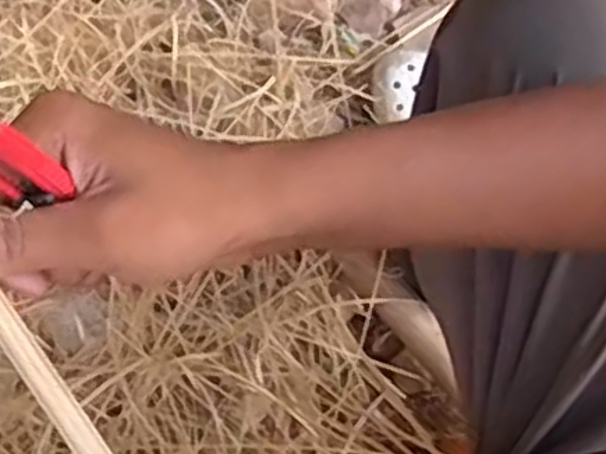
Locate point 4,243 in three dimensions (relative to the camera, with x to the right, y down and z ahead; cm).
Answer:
(-9.6, 0.6, 28.9)

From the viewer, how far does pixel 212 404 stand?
844mm

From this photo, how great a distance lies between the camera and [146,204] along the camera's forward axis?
0.30 metres

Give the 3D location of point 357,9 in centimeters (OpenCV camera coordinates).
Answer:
(5.7, -22.9, 96.9)

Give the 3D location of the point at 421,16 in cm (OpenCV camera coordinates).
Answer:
(12.2, -21.7, 94.8)

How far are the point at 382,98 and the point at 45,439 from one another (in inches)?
18.17

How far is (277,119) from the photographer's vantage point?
87.1cm

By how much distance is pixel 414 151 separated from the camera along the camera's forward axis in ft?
1.18

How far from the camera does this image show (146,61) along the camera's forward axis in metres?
0.88

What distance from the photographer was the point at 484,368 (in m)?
0.54

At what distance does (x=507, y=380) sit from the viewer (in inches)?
21.03

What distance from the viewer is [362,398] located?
84.7 cm

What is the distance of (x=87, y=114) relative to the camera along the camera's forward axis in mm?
307

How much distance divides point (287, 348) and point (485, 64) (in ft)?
1.41
